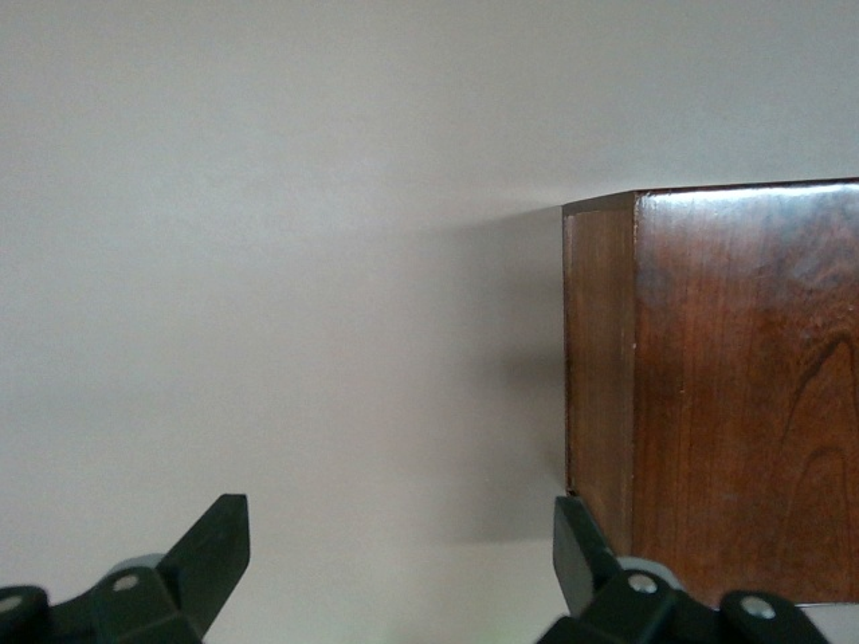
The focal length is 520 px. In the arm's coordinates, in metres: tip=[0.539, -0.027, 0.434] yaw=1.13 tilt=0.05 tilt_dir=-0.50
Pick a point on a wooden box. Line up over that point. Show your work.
Wooden box: at (712, 298)
Spot straight below the gripper: (426, 327)
Gap right in the picture ≈ 0.217 m
Gap up in the picture ≈ 0.048 m
Picture right, in the arm's axes = (cos(yaw), sin(yaw)) = (cos(1.13), sin(1.13)) = (0.427, 0.904)
Picture up, in the arm's axes = (-sin(yaw), cos(yaw)) = (-0.904, 0.427)
Move = gap right * picture right + gap up * picture up = 0.217 * (0.427, 0.904) + 0.048 * (-0.904, 0.427) = (0.049, 0.217) m
Goal = tip + move = (0.539, -0.027) + (0.049, 0.217) = (0.588, 0.190) m
Distance to move = sqrt(0.049^2 + 0.217^2) = 0.222 m
Lined up before moving (within 0.02 m)? 0.222 >= 0.02, so no
